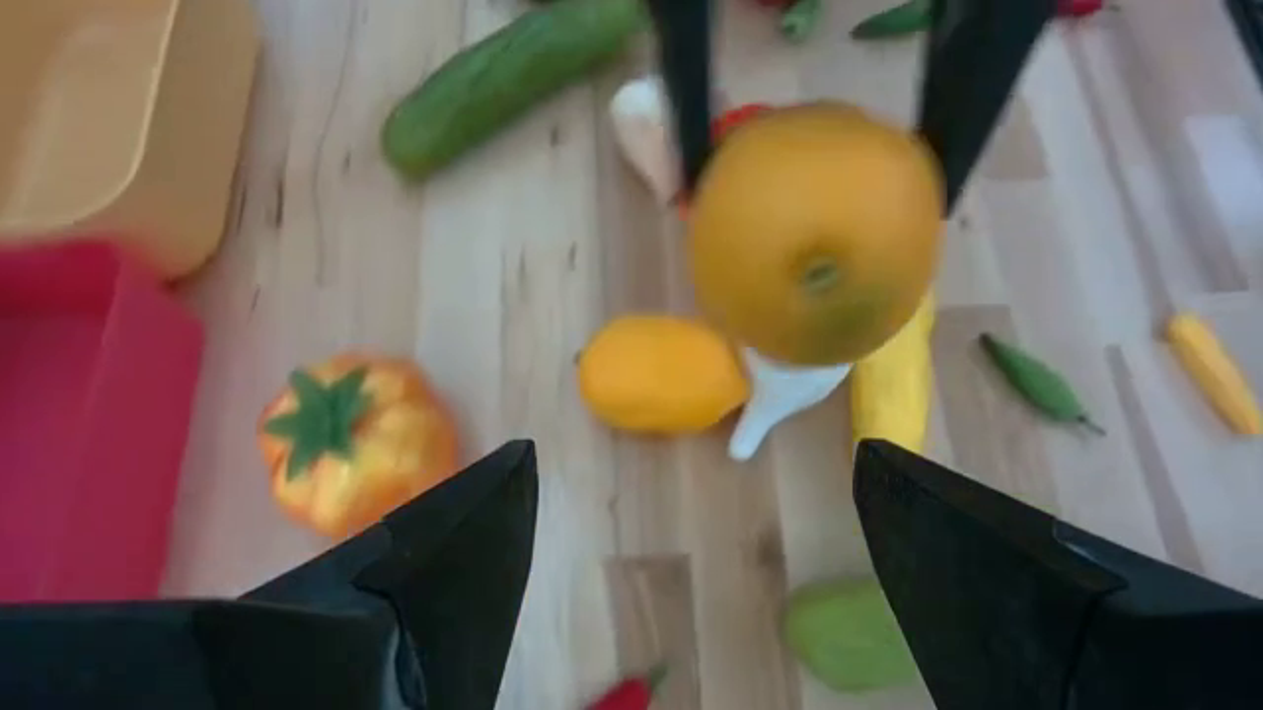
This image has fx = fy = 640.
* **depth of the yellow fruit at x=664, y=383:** 269 mm
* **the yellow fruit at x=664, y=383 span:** 71 mm
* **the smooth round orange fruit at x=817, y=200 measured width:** 47 mm
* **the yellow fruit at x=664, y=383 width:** 51 mm
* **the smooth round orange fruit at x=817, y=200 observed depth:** 114 mm
